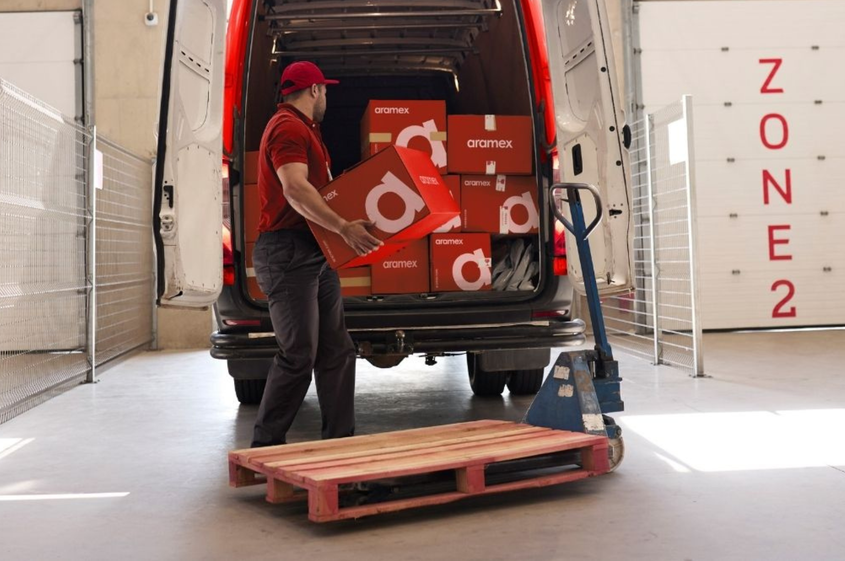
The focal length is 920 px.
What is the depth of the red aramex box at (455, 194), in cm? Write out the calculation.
Endpoints: (455, 174), (447, 233)
Actual size ≈ 31.9 cm
Size in pixels = √((455 - 447)² + (233 - 174)²) = 60 px
Depth = focal length × actual size / size in pixels = 920 × 31.9 / 60 = 489.1 cm
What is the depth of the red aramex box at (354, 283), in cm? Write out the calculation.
Endpoints: (339, 279), (371, 279)
Actual size ≈ 16.8 cm
Size in pixels = 371 - 339 = 32 px
Depth = focal length × actual size / size in pixels = 920 × 16.8 / 32 = 483.0 cm
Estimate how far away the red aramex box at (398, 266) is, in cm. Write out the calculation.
Endpoints: (370, 266), (429, 266)
Actual size ≈ 31.7 cm
Size in pixels = 429 - 370 = 59 px
Depth = focal length × actual size / size in pixels = 920 × 31.7 / 59 = 494.3 cm
